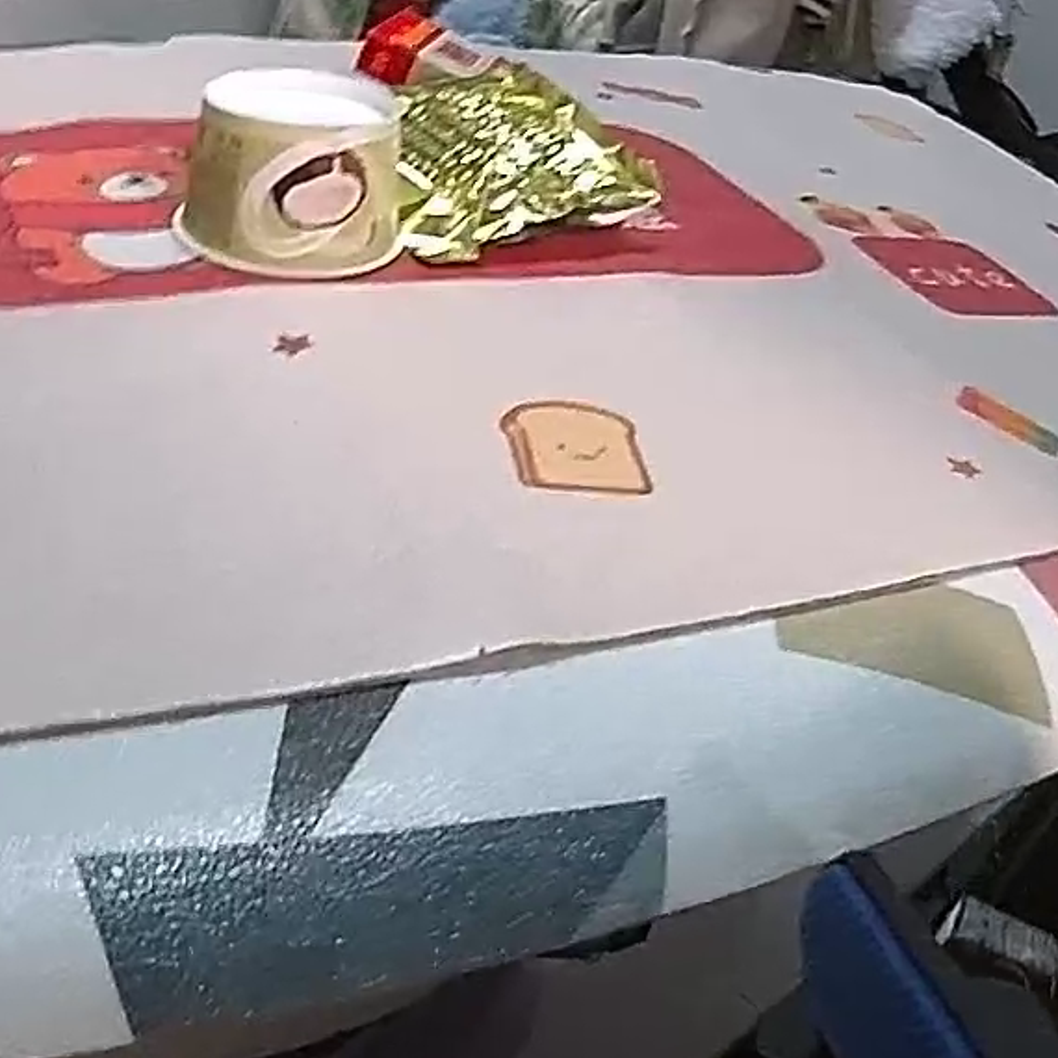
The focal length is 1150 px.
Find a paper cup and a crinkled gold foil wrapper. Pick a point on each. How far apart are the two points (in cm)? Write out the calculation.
Paper cup: pixel (294, 180), depth ≈ 37.0 cm
Crinkled gold foil wrapper: pixel (500, 154), depth ≈ 43.7 cm
Gap in the image plane ≈ 8.5 cm
Depth gap = 43.7 - 37.0 = 6.7 cm
Straight-line distance = √(gap in the image plane² + depth gap²) = √(8.5² + 6.7²) = 10.8 cm
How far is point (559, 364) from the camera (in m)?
0.36
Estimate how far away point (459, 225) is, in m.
0.42
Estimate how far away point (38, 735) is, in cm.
22.5
